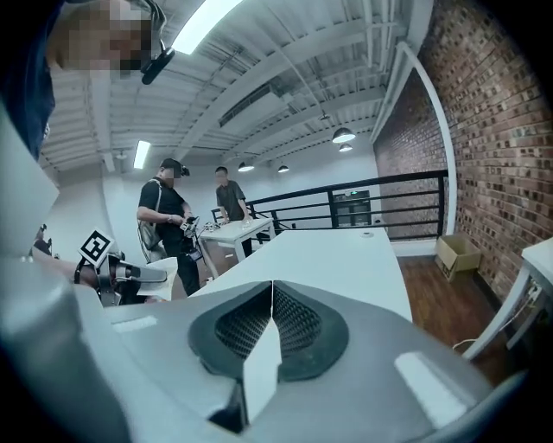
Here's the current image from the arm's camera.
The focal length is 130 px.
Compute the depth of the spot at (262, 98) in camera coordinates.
1.69 m.
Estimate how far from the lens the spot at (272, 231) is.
1.44 m.
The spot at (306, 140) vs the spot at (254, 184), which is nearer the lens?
The spot at (306, 140).
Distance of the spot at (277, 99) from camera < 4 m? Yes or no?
Yes.
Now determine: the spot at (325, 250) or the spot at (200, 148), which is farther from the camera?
The spot at (200, 148).
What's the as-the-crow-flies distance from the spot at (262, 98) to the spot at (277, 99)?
0.26 m.
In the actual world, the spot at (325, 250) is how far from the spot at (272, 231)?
0.96 m.
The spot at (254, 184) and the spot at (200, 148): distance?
2.64 m.
